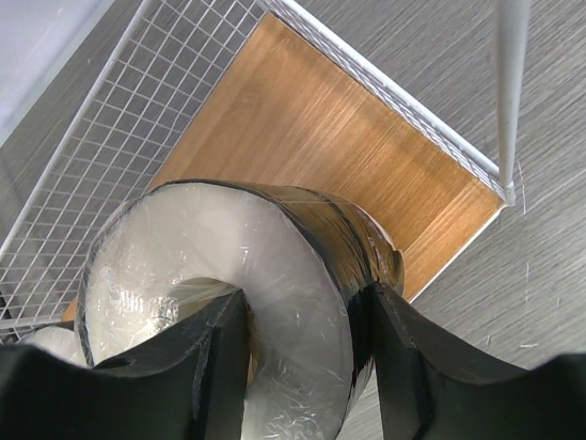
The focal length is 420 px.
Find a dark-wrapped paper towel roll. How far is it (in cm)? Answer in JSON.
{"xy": [300, 249], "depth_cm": 11.9}
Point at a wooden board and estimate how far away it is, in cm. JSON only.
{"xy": [285, 121], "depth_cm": 26.1}
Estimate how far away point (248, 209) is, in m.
0.12
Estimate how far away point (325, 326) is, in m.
0.12
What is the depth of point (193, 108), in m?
0.30
